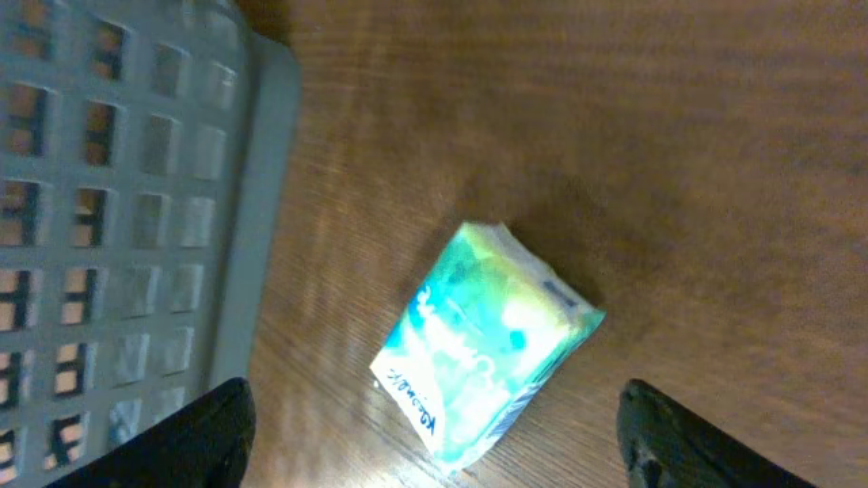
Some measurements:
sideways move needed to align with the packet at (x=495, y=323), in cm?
Right by 2.1 cm
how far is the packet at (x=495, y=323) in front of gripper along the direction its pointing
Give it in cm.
About 4.7 cm
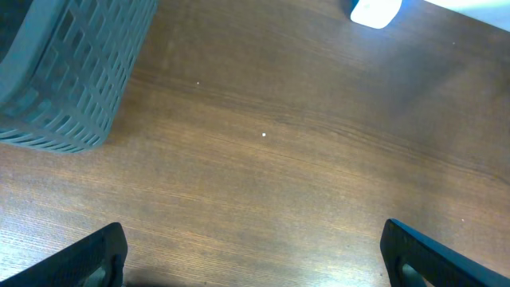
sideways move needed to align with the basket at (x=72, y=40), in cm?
Left by 17.2 cm
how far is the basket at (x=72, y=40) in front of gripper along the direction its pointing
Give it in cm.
About 18.7 cm
